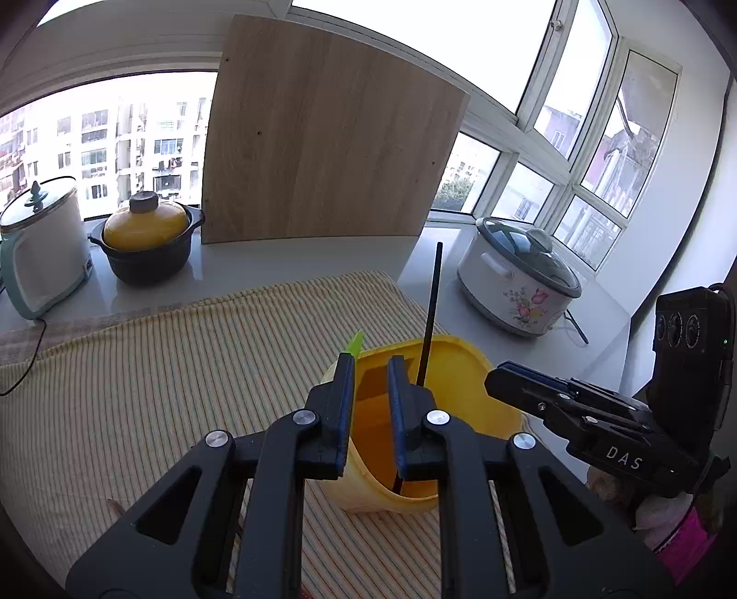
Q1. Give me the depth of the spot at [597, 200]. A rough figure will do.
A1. 1.21m.

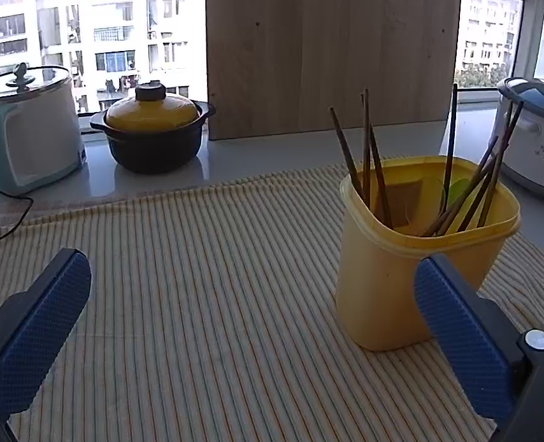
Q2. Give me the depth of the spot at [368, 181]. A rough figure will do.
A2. 0.33m.

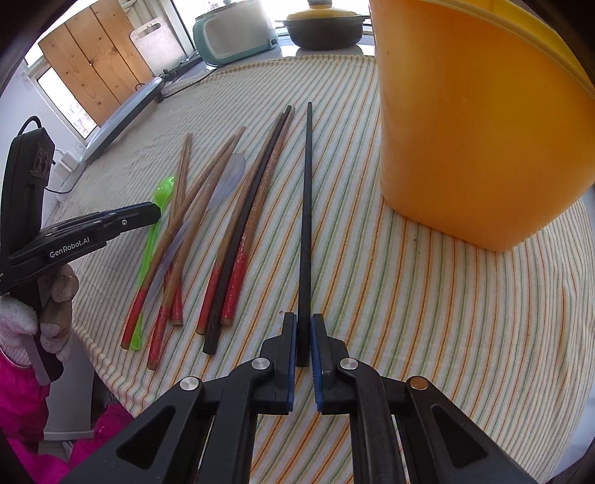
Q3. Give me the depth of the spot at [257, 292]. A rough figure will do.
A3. 0.14m.

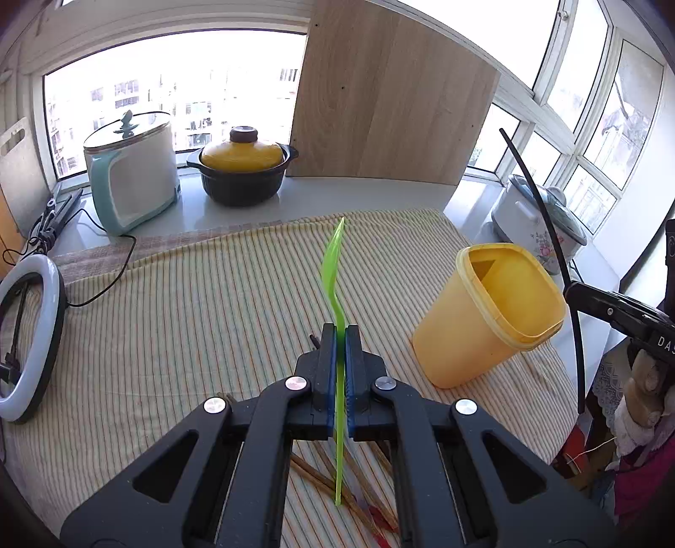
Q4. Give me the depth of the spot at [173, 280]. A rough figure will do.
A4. 0.28m.

